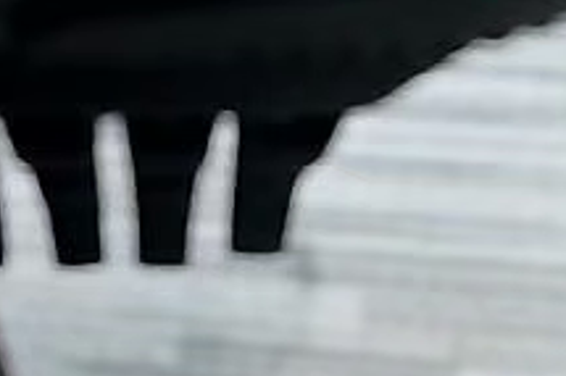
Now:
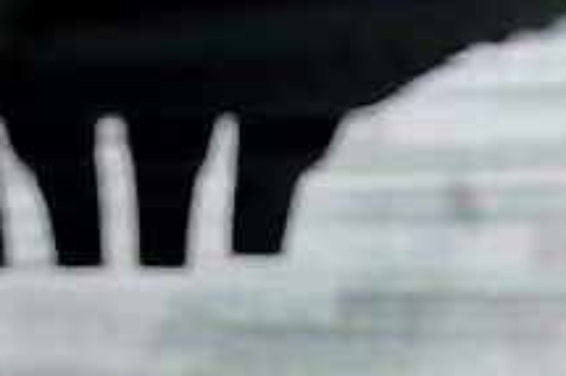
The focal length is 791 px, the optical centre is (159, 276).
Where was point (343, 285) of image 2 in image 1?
[186, 329]
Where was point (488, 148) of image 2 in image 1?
[332, 211]
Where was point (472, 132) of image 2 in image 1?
[319, 194]
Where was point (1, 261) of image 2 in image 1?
on the gripper
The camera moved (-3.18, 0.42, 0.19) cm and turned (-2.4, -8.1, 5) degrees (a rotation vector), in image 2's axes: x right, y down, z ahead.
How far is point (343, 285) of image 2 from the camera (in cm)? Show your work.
In image 1: (186, 329)
Lens distortion: small
Corrected for the turn = (186, 329) rotated by (2.4, 8.1, -5) degrees = (302, 289)
Parallax in x = 302 - 343 = -41 px
Pixels from centre = 302 - 159 = 143 px
Depth = (focal length × move right - pixels from centre × move ahead) / parallax = (791 × (-3.18) - 143 × 0.19) / (-41) = (-2515.38 - 27.17) / (-41) = -2542.55 / (-41) = 62.0 cm
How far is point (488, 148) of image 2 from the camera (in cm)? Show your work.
In image 1: (332, 211)
Lens distortion: small
Corrected for the turn = (332, 211) rotated by (2.4, 8.1, -5) degrees = (447, 153)
Parallax in x = 447 - 488 = -41 px
Pixels from centre = 447 - 159 = 288 px
Depth = (focal length × move right - pixels from centre × move ahead) / parallax = (791 × (-3.18) - 288 × 0.19) / (-41) = (-2515.38 - 54.72) / (-41) = -2570.1 / (-41) = 62.7 cm
